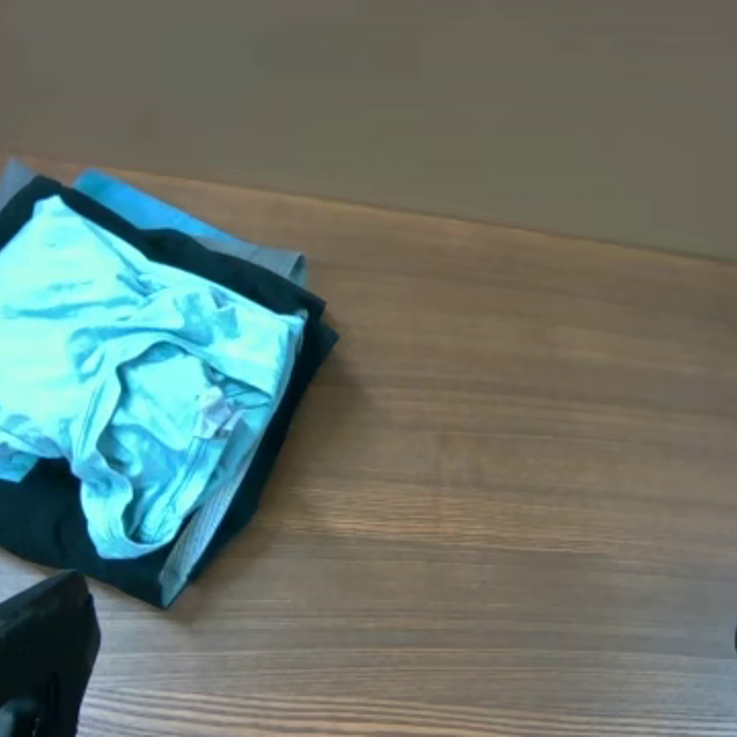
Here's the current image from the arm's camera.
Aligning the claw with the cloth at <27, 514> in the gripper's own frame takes 0.25 m to the left and 0.20 m down.
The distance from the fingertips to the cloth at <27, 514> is 0.42 m.
